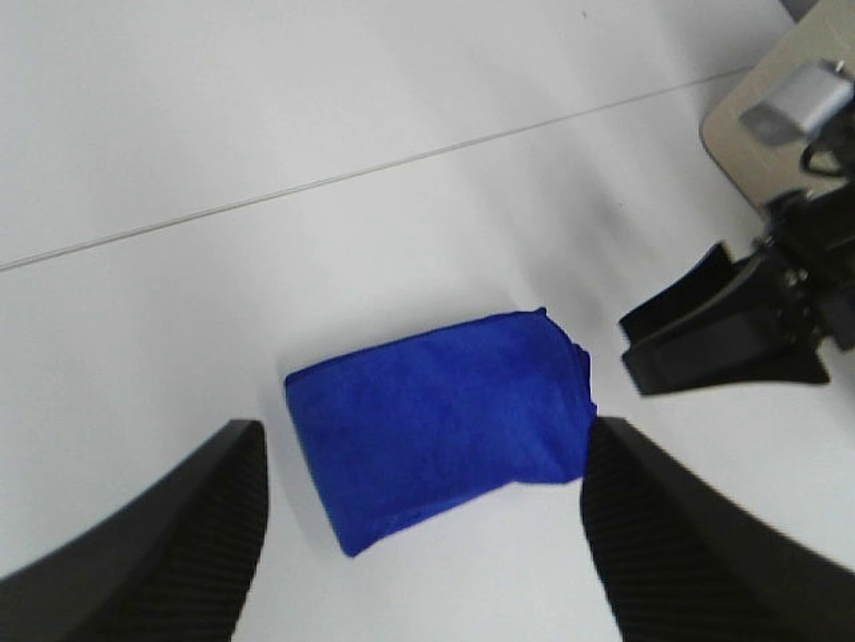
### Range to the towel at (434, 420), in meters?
0.374

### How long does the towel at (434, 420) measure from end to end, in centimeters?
18.1

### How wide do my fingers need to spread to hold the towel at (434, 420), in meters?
0.098

